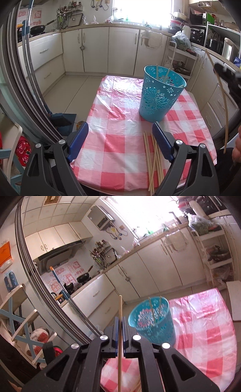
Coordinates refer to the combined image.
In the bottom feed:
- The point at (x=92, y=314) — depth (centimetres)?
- 127.1 cm
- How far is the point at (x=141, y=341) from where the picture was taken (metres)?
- 0.073 m
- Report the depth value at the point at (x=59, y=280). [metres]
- 0.590 m
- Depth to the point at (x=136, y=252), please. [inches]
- 43.4 in
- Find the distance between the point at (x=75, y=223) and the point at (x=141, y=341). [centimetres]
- 249.6 cm
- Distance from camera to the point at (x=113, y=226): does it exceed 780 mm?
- Yes
